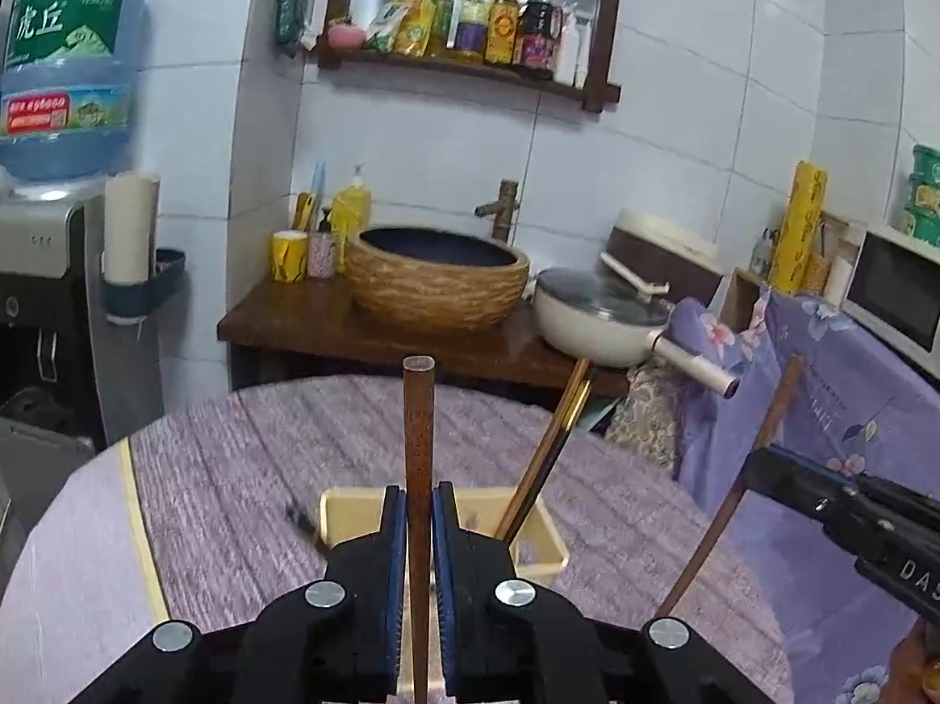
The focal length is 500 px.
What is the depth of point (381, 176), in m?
1.170
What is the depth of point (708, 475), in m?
0.808
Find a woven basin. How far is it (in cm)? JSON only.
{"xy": [437, 282], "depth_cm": 85.2}
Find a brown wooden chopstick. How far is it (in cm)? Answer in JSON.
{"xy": [419, 411], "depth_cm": 10.7}
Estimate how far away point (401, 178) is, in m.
1.173
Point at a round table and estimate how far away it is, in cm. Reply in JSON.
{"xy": [223, 476], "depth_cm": 50.0}
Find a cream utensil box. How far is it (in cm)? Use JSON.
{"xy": [542, 556], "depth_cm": 29.2}
